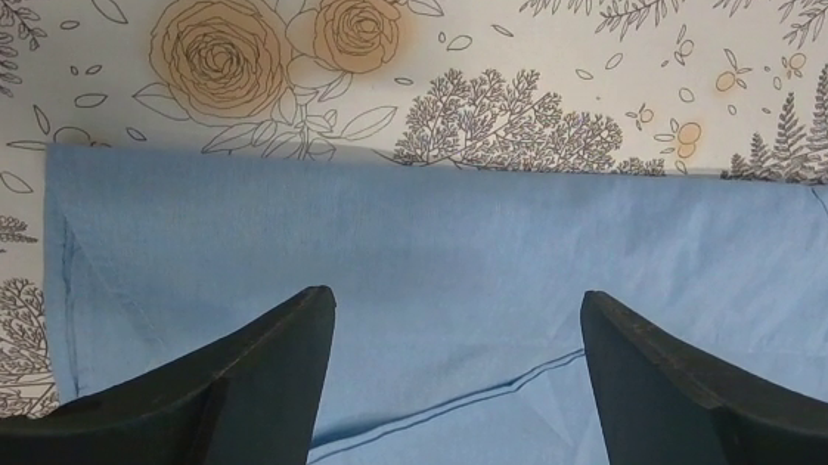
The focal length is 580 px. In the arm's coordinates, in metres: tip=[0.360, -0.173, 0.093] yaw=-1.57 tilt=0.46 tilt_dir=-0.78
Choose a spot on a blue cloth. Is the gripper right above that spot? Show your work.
Blue cloth: pixel (458, 443)
Going straight down, the gripper lands at: (401, 198)
Offset right in the image ~ 0.021 m
Offset up in the image ~ -0.141 m
Image right, in the arm's axes = (cos(yaw), sin(yaw)) = (cos(-1.57), sin(-1.57)) = (0.001, -1.000)
Image up, in the arm's axes = (-sin(yaw), cos(yaw)) = (1.000, 0.001)
Move = offset right * image right + offset up * image up = 0.021 * (0.001, -1.000) + (-0.141) * (1.000, 0.001) = (-0.141, -0.021) m
Goal = tip + move = (0.360, -0.173) + (-0.141, -0.021) = (0.219, -0.194) m
Length of the move = sqrt((-0.141)**2 + (-0.021)**2) = 0.143 m
Lined up (within 0.02 m)? 0.143 >= 0.02, so no
